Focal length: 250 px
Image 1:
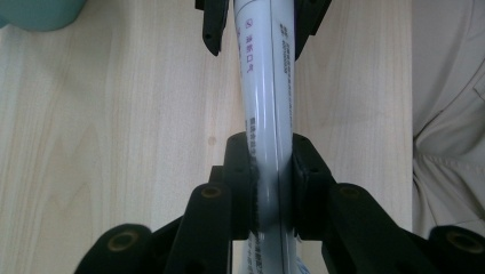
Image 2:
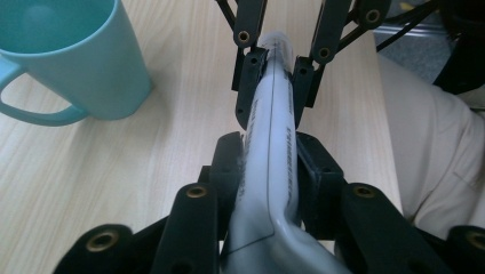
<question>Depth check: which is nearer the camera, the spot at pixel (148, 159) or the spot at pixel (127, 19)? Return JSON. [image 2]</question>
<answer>{"value": "spot at pixel (127, 19)"}</answer>
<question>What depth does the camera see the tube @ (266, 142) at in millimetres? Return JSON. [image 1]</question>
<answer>{"value_mm": 80}</answer>
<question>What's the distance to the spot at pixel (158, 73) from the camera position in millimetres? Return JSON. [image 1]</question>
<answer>{"value_mm": 183}</answer>
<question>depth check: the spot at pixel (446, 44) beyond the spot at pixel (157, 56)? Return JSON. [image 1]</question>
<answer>{"value": true}</answer>
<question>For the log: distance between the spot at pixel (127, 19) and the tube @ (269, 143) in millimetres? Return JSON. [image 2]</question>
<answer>{"value_mm": 164}</answer>
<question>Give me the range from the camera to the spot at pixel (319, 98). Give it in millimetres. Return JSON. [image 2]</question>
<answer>{"value_mm": 264}</answer>
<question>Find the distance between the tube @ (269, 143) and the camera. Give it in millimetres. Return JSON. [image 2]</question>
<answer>{"value_mm": 82}</answer>
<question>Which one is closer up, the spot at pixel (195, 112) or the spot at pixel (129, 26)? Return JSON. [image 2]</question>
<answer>{"value": "spot at pixel (129, 26)"}</answer>
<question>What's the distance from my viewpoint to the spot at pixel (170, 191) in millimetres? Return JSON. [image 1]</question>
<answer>{"value_mm": 176}</answer>
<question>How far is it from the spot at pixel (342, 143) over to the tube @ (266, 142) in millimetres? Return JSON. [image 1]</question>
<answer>{"value_mm": 123}</answer>
